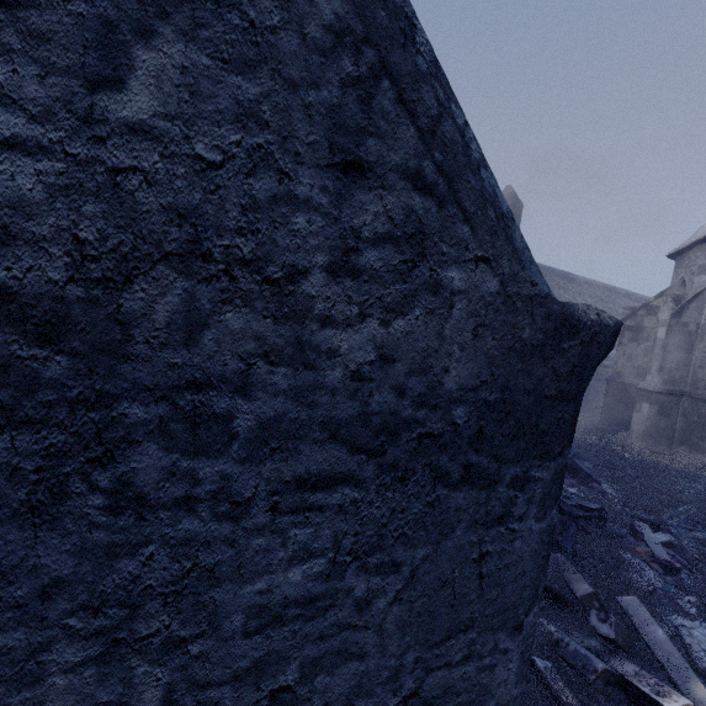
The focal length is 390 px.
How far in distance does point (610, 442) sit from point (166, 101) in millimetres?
17106

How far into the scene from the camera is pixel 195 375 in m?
1.15

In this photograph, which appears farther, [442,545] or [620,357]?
[620,357]

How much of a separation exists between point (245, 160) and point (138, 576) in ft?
4.16

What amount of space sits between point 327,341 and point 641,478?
1227cm

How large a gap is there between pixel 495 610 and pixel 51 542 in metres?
1.82

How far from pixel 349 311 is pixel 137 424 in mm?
733

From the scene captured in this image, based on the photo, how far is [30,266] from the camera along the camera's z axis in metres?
0.95

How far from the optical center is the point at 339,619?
1.48 metres

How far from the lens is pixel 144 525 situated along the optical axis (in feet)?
3.74

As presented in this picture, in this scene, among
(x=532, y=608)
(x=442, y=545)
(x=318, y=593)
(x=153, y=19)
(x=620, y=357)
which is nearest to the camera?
(x=153, y=19)

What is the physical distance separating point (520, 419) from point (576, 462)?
992cm

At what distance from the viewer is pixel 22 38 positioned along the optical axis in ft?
2.95

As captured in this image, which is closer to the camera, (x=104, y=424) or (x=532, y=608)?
(x=104, y=424)

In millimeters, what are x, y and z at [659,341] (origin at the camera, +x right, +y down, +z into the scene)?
(10306, -352, 13647)

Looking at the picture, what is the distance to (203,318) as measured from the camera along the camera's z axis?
44.9 inches

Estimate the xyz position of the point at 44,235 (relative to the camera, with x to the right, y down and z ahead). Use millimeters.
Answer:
(-762, -288, 958)

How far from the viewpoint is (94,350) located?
1.03 m

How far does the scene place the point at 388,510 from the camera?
4.98ft

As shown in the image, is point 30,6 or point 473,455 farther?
point 473,455

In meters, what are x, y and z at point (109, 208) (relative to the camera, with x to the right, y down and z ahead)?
(-0.63, -0.37, 1.01)

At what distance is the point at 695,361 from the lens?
1341cm

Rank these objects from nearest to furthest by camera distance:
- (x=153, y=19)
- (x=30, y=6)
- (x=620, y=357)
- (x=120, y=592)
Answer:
(x=30, y=6) < (x=153, y=19) < (x=120, y=592) < (x=620, y=357)
